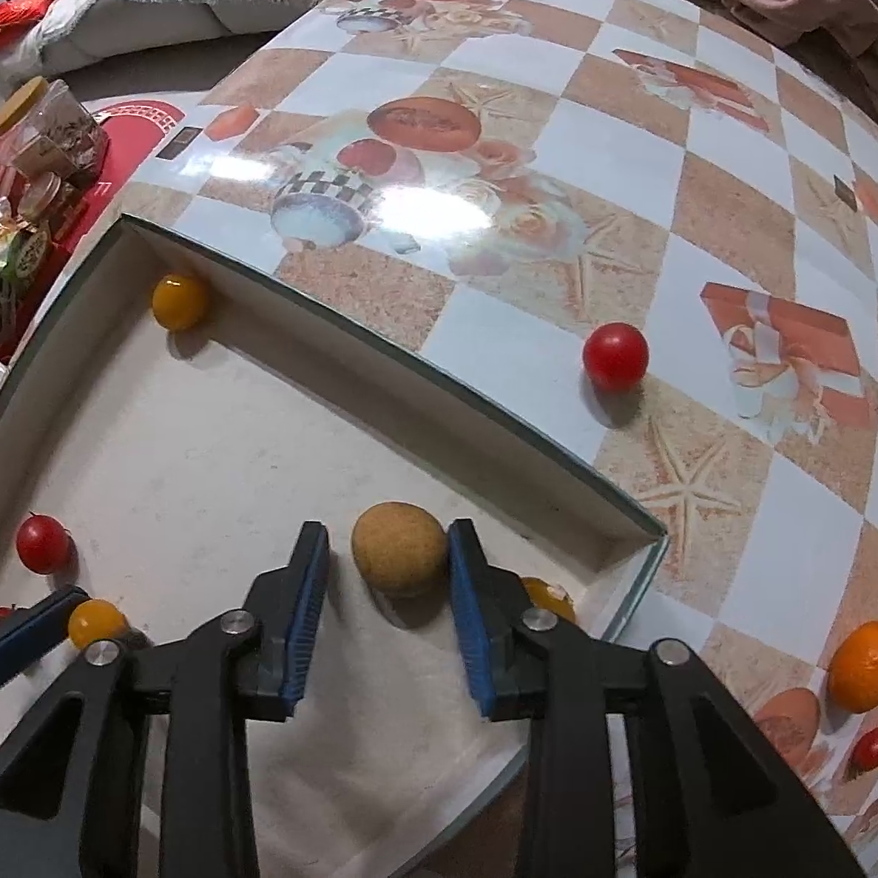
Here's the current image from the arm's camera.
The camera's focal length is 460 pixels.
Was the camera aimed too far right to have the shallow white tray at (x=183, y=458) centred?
Yes.
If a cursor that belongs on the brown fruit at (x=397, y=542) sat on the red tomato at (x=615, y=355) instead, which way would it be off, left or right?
Right.
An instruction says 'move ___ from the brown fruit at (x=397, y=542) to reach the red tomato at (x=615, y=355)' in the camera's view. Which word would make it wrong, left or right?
Left.
